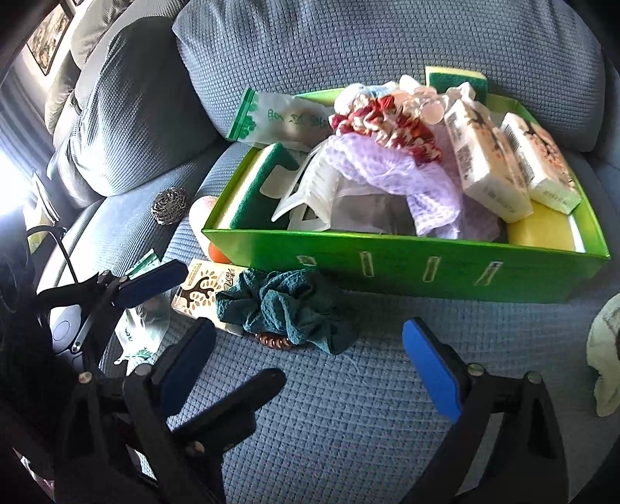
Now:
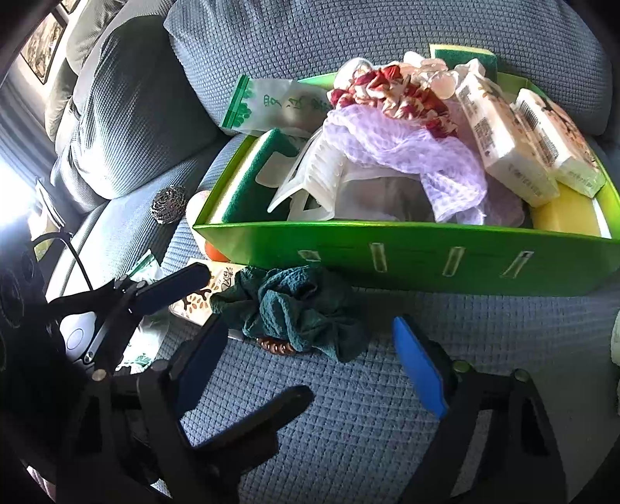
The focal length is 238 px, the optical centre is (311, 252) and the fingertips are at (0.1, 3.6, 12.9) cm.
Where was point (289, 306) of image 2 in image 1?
[288, 304]
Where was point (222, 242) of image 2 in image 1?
[225, 245]
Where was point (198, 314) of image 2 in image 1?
[201, 311]
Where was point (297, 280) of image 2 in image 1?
[296, 282]
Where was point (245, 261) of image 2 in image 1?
[245, 263]
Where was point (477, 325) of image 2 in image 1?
[454, 326]
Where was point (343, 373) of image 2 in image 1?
[334, 366]
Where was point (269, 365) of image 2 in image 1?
[266, 358]
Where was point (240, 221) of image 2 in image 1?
[245, 227]
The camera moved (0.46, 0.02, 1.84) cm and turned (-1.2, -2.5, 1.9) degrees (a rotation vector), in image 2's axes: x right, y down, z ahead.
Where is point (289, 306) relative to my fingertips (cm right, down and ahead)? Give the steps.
Match in image 1: (288, 304)
Lens distortion: small
Without the rotation = (288, 304) rotated by (1.2, 2.5, -1.9) degrees = (300, 299)
Shift in x = 300 - 289 = 11 px
Pixels from centre = 300 - 311 = -11 px
Depth = (focal length * move right - pixels from centre * move ahead) / shift = (238 * 0.46 - (-11) * 1.84) / 11 = (109.48 - (-20.24)) / 11 = 129.72 / 11 = 11.8 cm
Right of the camera = (x - centre x) * depth / focal length = (289 - 311) * 11.8 / 238 = -1.1 cm
Down from the camera = (y - centre y) * depth / focal length = (306 - 252) * 11.8 / 238 = 2.7 cm
Offset = (right, down, depth) - fingertips = (-1.1, 2.7, 11.8) - (0.1, 3.6, 12.9) = (-1.2, -0.9, -1.1) cm
Is that point where the fingertips would close? maybe
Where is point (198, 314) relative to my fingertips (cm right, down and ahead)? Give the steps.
Match in image 1: (201, 311)
Lens distortion: noticeable, but triangulation still works here
Without the rotation = (201, 311) rotated by (1.2, 2.5, -1.9) degrees = (216, 308)
Shift in x = 216 - 198 = 18 px
Pixels from centre = 216 - 311 = -95 px
Depth = (focal length * move right - pixels from centre * move ahead) / shift = (238 * 0.46 - (-95) * 1.84) / 18 = (109.48 - (-174.8)) / 18 = 284.28 / 18 = 15.8 cm
Right of the camera ~ -8.4 cm
Down from the camera ~ 4.6 cm
Offset = (right, down, depth) - fingertips = (-8.4, 4.6, 15.8) - (0.1, 3.6, 12.9) = (-8.5, 1.0, 2.9) cm
Is that point where the fingertips would close? no
